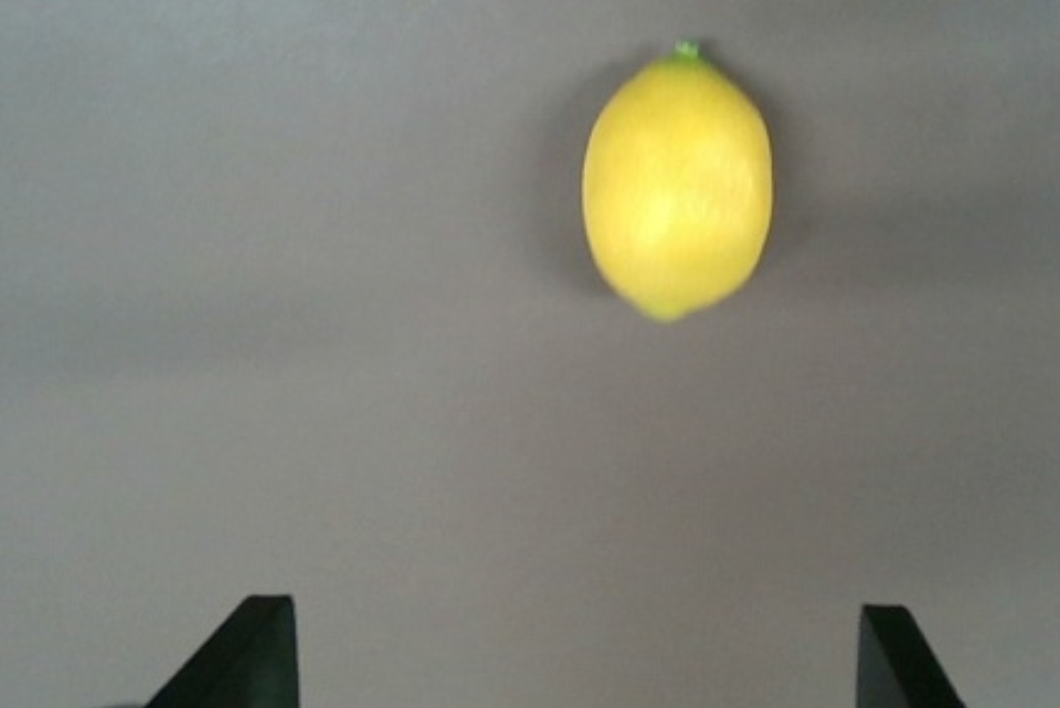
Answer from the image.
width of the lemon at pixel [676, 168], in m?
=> 0.073 meters
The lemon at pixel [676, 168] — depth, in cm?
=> 30.2 centimeters
